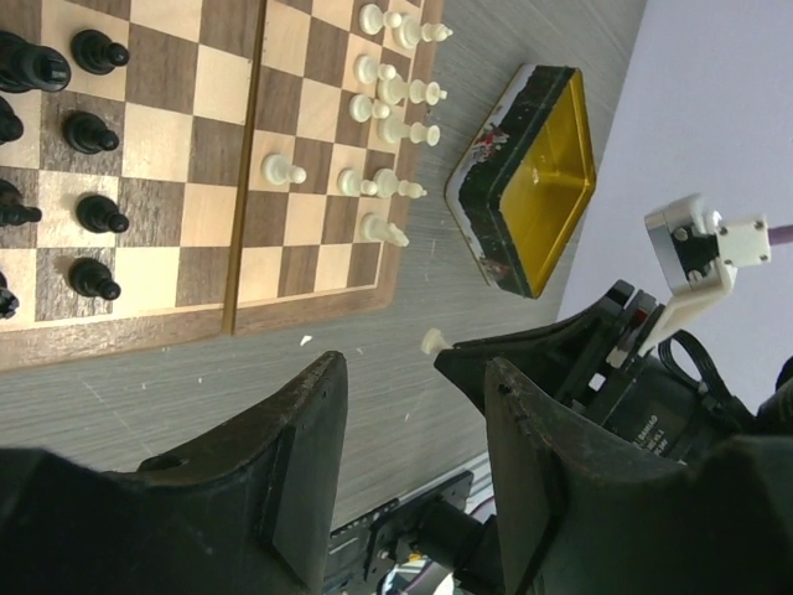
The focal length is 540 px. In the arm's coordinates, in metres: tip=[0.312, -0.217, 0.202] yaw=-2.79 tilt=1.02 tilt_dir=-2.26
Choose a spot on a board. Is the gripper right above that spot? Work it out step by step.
Board: pixel (169, 99)
Spot straight below the gripper: (121, 254)
Offset right in the picture ~ 0.034 m
Offset up in the picture ~ 0.063 m
Picture right, in the arm's axes = (cos(yaw), sin(yaw)) = (cos(-2.79), sin(-2.79)) = (-0.939, -0.344)
Picture up, in the arm's axes = (-sin(yaw), cos(yaw)) = (0.344, -0.939)
Move = offset right * picture right + offset up * picture up = 0.034 * (-0.939, -0.344) + 0.063 * (0.344, -0.939) = (-0.010, -0.071) m
Target = tip + move = (0.312, -0.217) + (-0.010, -0.071) = (0.302, -0.288) m
Distance to move = sqrt((-0.010)**2 + (-0.071)**2) = 0.072 m
Lined up (within 0.02 m)? 0.072 >= 0.02, so no
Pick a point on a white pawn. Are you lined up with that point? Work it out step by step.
White pawn: pixel (281, 172)
Spot straight below the gripper: (121, 254)
Offset right in the picture ~ 0.083 m
Offset up in the picture ~ 0.024 m
Picture right, in the arm's axes = (cos(yaw), sin(yaw)) = (cos(-2.79), sin(-2.79)) = (-0.939, -0.344)
Picture up, in the arm's axes = (-sin(yaw), cos(yaw)) = (0.344, -0.939)
Move = offset right * picture right + offset up * picture up = 0.083 * (-0.939, -0.344) + 0.024 * (0.344, -0.939) = (-0.070, -0.051) m
Target = tip + move = (0.312, -0.217) + (-0.070, -0.051) = (0.242, -0.268) m
Distance to move = sqrt((-0.070)**2 + (-0.051)**2) = 0.087 m
Lined up (within 0.02 m)? 0.087 >= 0.02, so no
